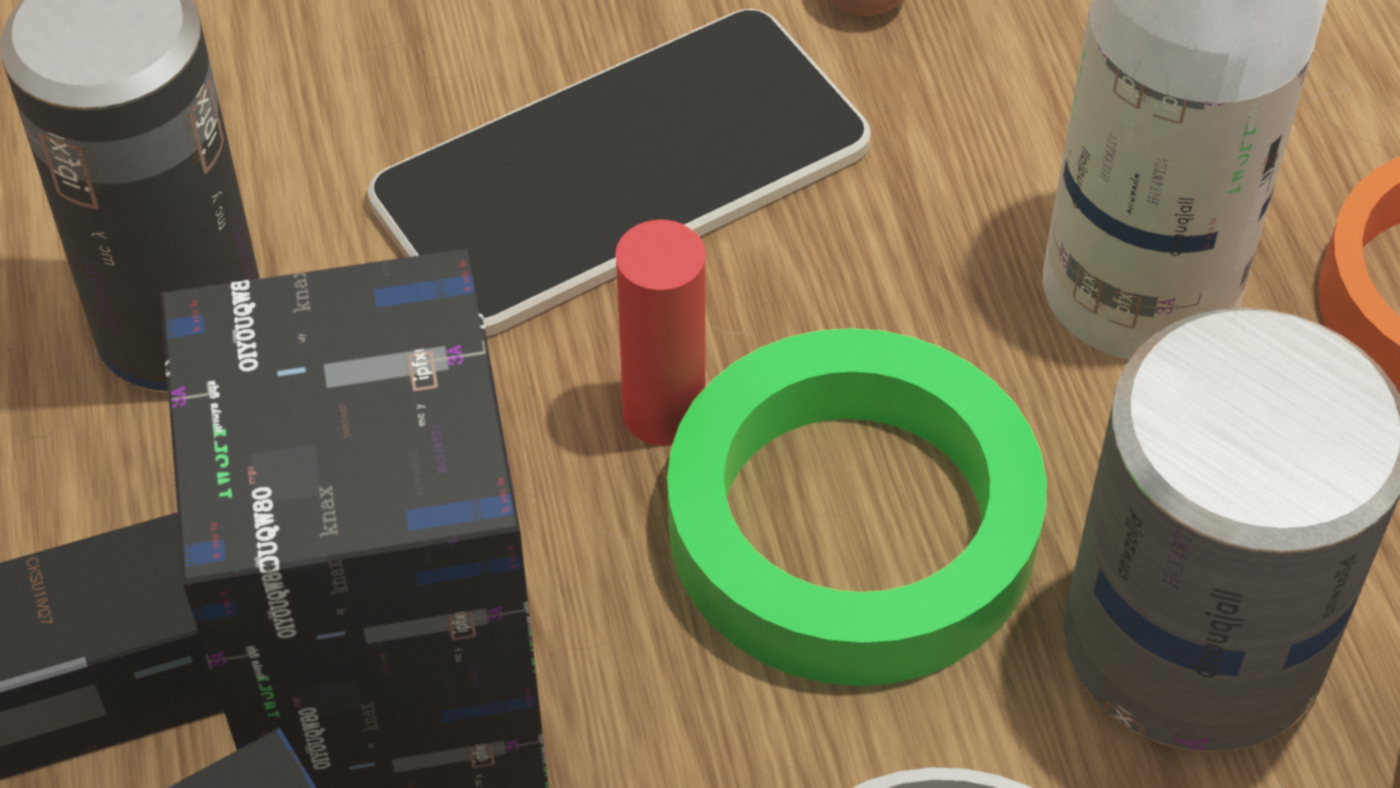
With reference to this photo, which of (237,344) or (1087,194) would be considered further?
(1087,194)

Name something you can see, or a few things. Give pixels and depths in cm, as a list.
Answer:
- cylinder [660, 326]: 68.8 cm
- box [355, 523]: 47.4 cm

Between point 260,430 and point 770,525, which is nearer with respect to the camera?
point 260,430

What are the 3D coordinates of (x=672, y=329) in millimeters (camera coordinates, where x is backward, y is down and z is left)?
(-690, -18, 8)

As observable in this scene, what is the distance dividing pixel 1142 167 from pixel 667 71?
0.626 feet

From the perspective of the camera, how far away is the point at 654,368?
705 mm

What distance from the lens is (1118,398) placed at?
0.61 metres

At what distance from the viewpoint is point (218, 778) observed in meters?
0.46

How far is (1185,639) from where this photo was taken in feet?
2.06

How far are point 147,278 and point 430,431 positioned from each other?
0.24m

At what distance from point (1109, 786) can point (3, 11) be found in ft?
1.50

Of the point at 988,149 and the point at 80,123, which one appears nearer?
the point at 80,123

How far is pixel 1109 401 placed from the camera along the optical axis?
74.5cm

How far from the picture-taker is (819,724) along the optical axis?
0.68 metres

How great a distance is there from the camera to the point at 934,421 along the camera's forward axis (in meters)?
0.73

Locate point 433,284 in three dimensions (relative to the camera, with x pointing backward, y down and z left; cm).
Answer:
(-50.9, -2.3, 5.5)

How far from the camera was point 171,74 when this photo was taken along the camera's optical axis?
64.7cm

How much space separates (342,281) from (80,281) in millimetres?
229
